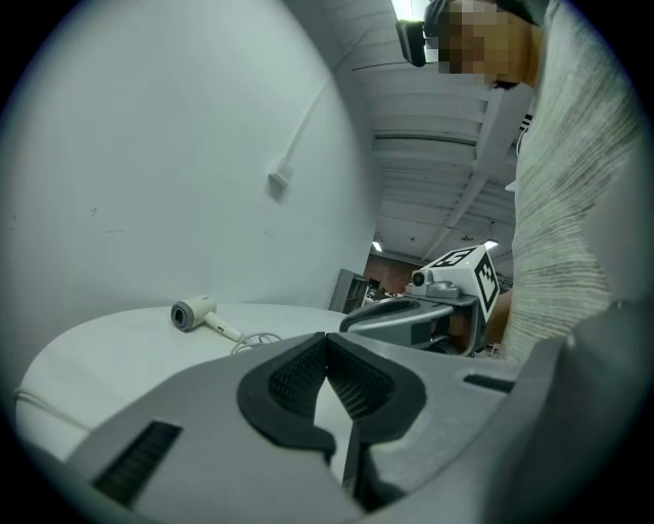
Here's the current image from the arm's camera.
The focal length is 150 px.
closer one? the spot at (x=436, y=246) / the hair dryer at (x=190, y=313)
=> hair dryer at (x=190, y=313)
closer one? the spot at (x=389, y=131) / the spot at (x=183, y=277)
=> spot at (x=183, y=277)
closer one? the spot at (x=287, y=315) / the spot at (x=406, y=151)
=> spot at (x=287, y=315)
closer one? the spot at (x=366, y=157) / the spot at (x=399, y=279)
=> spot at (x=366, y=157)
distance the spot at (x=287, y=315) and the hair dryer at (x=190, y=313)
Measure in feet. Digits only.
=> 1.3
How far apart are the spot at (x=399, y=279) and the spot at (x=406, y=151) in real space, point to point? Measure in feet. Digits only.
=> 13.3
